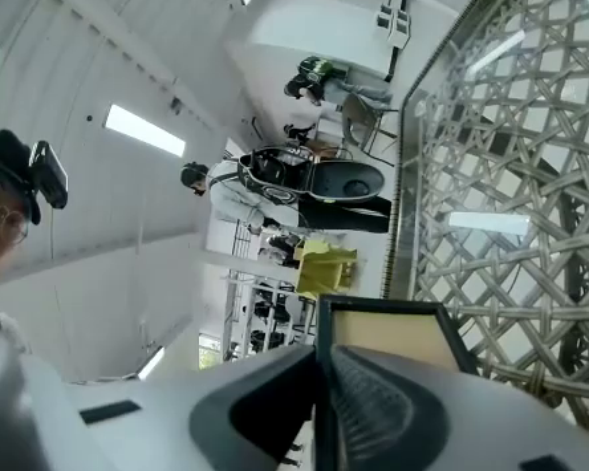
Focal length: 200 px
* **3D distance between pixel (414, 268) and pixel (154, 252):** 3.3 m.
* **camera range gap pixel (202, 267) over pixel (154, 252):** 1.4 m.
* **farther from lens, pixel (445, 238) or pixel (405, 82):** Pixel (405, 82).
